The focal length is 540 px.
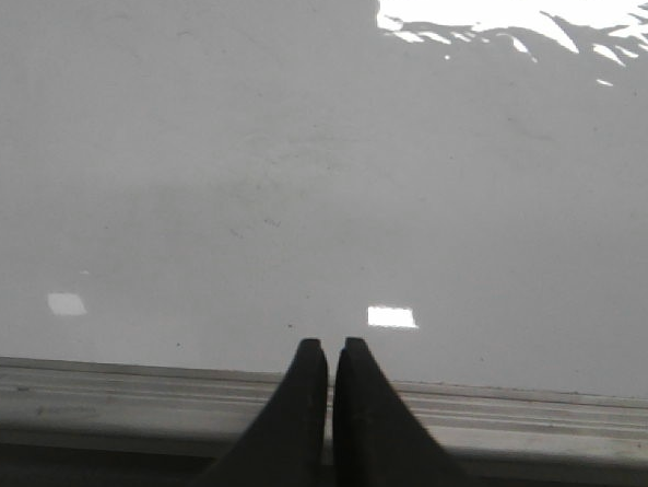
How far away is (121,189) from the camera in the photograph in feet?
0.584

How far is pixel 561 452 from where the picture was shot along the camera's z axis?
166 millimetres

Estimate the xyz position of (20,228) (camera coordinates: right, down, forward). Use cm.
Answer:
(-9.9, -0.5, 17.9)

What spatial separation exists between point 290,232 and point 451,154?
0.191ft

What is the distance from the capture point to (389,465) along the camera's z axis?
7.1cm

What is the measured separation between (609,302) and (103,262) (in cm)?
16.2

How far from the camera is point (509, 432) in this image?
168 mm

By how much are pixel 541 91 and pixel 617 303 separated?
72 millimetres

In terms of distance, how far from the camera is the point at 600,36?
0.575 feet

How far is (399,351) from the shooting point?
0.566 ft

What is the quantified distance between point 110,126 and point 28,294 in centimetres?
6.0

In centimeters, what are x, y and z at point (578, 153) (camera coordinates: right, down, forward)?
(8.2, -2.9, 17.2)

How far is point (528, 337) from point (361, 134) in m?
0.084

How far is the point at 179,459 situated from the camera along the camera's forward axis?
0.179 meters

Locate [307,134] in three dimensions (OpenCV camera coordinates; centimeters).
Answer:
(-0.5, -3.6, 17.6)

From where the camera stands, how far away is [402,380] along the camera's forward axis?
0.566ft

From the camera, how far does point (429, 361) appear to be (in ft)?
0.564

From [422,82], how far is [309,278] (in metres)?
0.074
